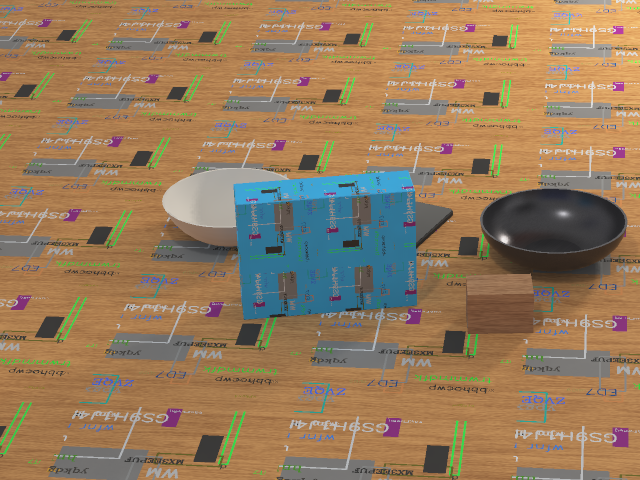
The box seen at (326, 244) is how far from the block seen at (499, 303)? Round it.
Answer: 0.2 meters
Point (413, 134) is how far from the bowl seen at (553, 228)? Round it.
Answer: 0.4 meters
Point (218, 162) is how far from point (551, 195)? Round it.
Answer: 0.5 meters
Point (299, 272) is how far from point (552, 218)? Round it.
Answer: 0.4 meters
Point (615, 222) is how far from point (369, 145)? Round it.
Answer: 0.5 meters
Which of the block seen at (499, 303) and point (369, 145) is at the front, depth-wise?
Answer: the block seen at (499, 303)
